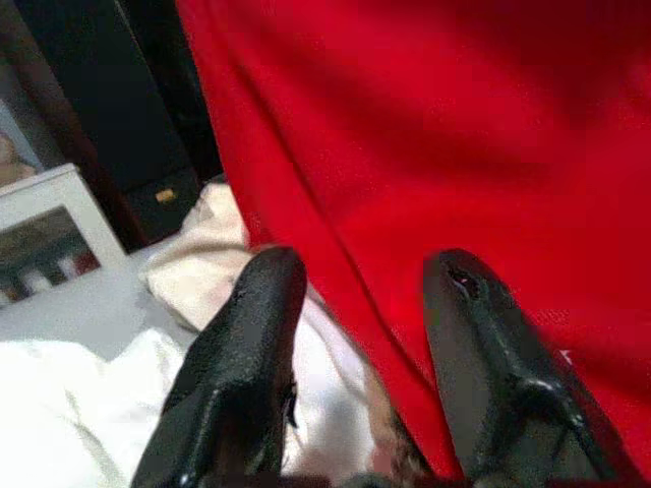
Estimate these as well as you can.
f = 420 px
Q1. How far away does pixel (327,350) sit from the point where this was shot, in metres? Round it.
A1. 0.16 m

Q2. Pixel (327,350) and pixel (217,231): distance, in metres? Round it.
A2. 0.25 m

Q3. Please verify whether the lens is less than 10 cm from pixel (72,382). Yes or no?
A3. no

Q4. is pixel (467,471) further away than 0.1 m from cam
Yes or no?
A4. no

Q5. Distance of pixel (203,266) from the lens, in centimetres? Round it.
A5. 35 cm

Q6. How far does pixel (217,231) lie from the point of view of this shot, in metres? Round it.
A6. 0.38 m

